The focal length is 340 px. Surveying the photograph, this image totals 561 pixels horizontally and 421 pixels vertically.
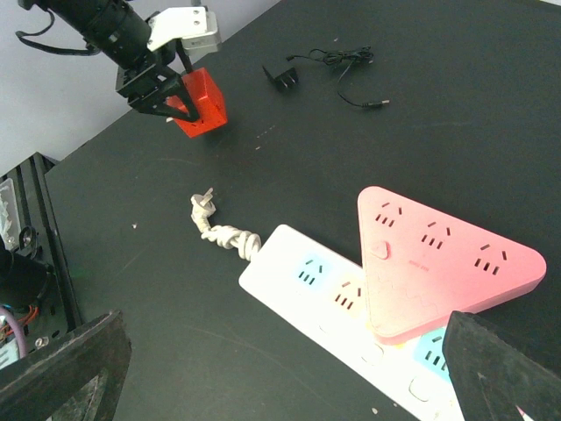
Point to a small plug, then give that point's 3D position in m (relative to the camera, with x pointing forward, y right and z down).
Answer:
(205, 203), at (0.418, -0.087, -0.011)

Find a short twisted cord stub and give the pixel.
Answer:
(226, 235)

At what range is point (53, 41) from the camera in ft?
1.81

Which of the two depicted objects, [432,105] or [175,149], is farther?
[175,149]

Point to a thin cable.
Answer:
[344,59]

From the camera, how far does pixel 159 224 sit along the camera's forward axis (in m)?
0.46

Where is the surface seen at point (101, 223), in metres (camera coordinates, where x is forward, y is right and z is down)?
(0.495, -0.255, 0.017)

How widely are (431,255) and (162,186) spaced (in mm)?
370

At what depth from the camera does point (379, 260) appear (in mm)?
279

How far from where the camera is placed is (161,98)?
15.32 inches

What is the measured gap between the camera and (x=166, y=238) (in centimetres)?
44.2

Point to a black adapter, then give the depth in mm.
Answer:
(281, 77), 496 mm

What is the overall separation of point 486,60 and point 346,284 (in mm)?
341

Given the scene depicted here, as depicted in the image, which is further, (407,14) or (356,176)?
(407,14)

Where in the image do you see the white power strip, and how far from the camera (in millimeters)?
(297, 283), 322 millimeters

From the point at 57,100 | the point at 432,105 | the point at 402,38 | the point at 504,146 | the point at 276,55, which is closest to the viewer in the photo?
the point at 504,146

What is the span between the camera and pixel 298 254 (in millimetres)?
338

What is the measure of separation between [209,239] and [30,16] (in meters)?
0.46

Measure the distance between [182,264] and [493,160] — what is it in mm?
363

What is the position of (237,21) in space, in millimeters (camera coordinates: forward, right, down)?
(696, -81, -388)

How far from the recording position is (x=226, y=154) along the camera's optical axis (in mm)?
483

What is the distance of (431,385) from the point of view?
25.1 cm

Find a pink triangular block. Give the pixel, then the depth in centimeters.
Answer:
[437,263], 26.3 centimeters
